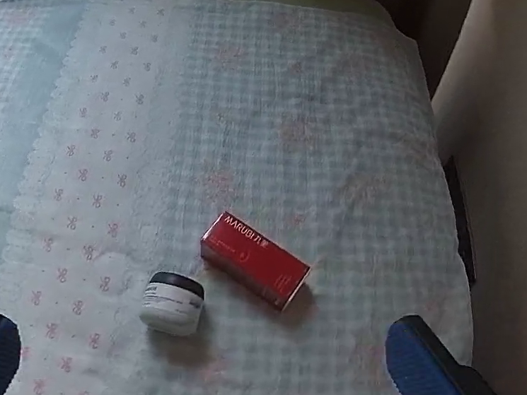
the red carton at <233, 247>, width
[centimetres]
About 4.8 cm across.
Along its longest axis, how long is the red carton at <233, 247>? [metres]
Best guess, 0.101 m.
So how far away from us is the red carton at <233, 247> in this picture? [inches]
Approximately 16.0 in.
